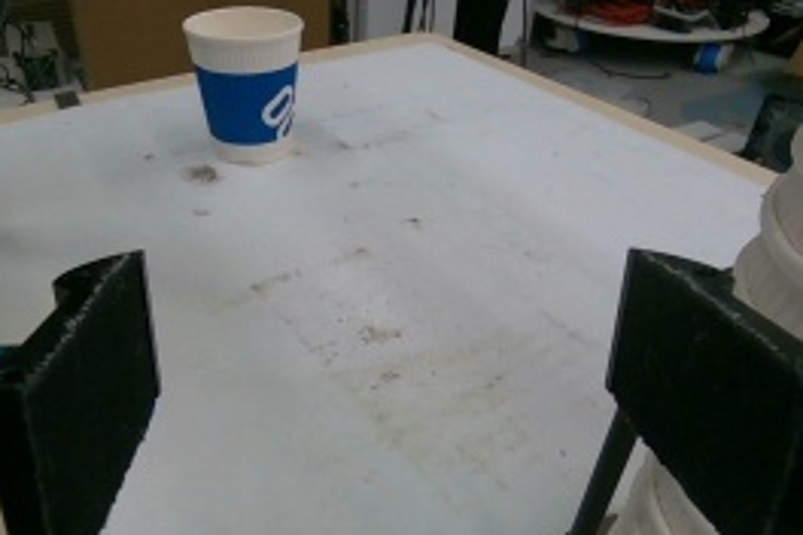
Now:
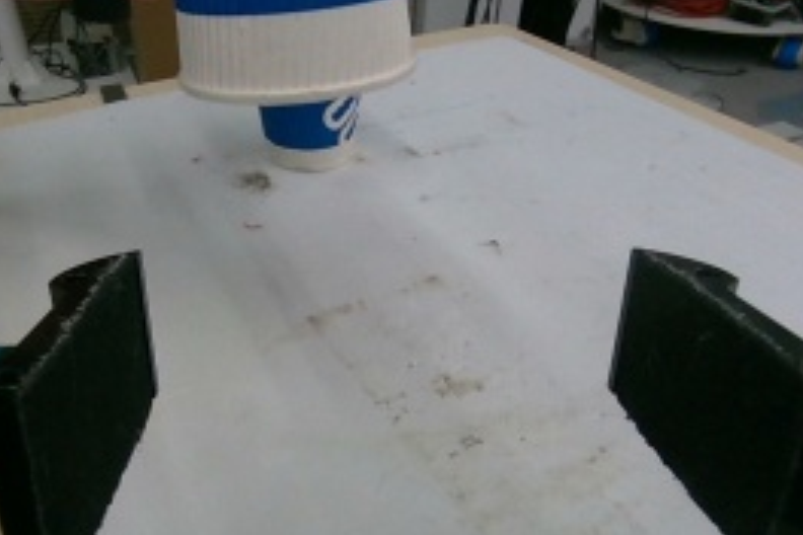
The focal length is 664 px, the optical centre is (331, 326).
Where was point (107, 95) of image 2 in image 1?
[61, 102]
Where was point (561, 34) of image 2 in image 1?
[493, 42]
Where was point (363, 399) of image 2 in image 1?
[300, 348]
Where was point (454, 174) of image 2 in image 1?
[381, 164]
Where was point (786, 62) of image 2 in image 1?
[706, 67]
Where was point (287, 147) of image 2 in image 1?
[231, 143]
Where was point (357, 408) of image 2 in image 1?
[295, 355]
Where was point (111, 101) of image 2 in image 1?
[65, 107]
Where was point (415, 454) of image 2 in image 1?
[343, 388]
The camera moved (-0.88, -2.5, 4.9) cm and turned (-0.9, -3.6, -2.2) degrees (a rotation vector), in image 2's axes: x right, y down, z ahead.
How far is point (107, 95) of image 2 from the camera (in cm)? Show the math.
Match in image 1: (61, 102)
Lens distortion: small
Corrected for the turn = (61, 102) rotated by (0.9, 3.6, 2.2) degrees = (116, 86)
Disparity in x = 116 - 107 = 9 px, too small to triangulate
Depth by eye ≈ 53.9 cm
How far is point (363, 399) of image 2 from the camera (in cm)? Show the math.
Match in image 1: (300, 348)
Lens distortion: small
Corrected for the turn = (300, 348) rotated by (0.9, 3.6, 2.2) degrees = (341, 337)
Disparity in y = 337 - 399 = -62 px
Pixels from centre = 337 - 326 = 11 px
Depth = (focal length × move down - pixels from centre × move ahead) / disparity = (664 × (-2.5) - 11 × 4.9) / (-62) = (-1660 - 53.9) / (-62) = -1713.9 / (-62) = 27.6 cm
